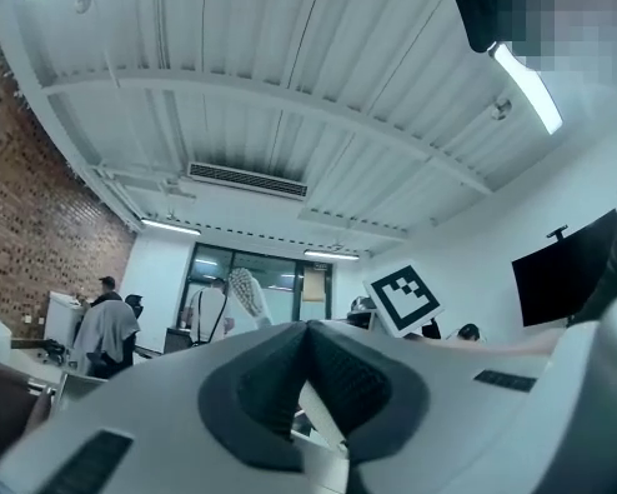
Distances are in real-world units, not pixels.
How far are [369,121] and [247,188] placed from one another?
226.4 centimetres

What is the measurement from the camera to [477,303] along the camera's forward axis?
3.025 metres

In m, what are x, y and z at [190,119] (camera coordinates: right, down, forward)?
(-1.901, -1.966, 2.307)

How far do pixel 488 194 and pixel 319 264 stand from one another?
233.63 inches

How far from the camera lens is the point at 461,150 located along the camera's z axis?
244.5 centimetres

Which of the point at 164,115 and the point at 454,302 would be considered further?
the point at 454,302

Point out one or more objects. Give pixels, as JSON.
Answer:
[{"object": "toothbrush", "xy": [244, 293]}]

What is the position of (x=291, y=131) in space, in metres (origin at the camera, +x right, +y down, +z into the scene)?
(-0.273, -1.781, 2.600)

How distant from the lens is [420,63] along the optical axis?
1.398 meters

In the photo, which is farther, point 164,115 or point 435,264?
point 435,264

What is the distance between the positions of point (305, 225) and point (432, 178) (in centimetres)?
358.8

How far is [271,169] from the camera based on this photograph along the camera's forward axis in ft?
11.262

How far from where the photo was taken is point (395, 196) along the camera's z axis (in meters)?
3.922

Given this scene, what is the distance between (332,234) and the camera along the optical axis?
6.074 metres

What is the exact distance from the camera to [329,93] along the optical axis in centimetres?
196.5

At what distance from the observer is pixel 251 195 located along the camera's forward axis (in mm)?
3334

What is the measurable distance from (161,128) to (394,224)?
233.27 inches

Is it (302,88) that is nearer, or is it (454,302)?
(302,88)
